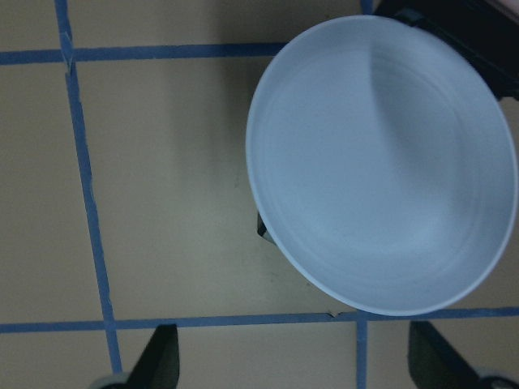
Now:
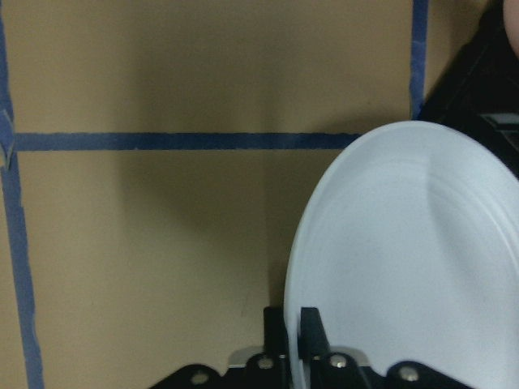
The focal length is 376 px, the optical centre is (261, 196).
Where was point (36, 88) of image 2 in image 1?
[86, 15]
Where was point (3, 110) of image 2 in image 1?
[65, 32]
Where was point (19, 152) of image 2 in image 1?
[76, 62]
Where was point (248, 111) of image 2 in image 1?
[236, 27]
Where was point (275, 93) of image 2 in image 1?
[256, 12]
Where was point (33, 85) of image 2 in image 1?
[84, 13]
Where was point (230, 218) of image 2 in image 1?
[225, 111]
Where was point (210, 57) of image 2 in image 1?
out of view
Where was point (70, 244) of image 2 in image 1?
[113, 129]
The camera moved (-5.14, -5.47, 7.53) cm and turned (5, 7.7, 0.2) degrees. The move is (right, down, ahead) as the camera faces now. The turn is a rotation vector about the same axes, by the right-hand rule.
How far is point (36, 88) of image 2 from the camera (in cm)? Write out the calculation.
In image 1: (86, 15)
Lens distortion: small
Without the rotation = (86, 15) rotated by (-5, -7.7, -0.2) degrees = (28, 43)
Disparity in y = 43 − 88 = -45 px
Pixels from centre = 43 − 196 = -153 px
Depth = (focal length × move down − pixels from centre × move ahead) ÷ disparity = (376 × (-5.47) − (-153) × 7.53) ÷ (-45) = (-2056.72 − (-1152.09)) ÷ (-45) = -904.63 ÷ (-45) = 20.1 cm
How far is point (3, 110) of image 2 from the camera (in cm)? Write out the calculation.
In image 1: (65, 32)
Lens distortion: small
Without the rotation = (65, 32) rotated by (-5, -7.7, -0.2) degrees = (3, 59)
Disparity in y = 59 − 110 = -51 px
Pixels from centre = 59 − 196 = -137 px
Depth = (focal length × move down − pixels from centre × move ahead) ÷ disparity = (376 × (-5.47) − (-137) × 7.53) ÷ (-51) = (-2056.72 − (-1031.61)) ÷ (-51) = -1025.11 ÷ (-51) = 20.1 cm
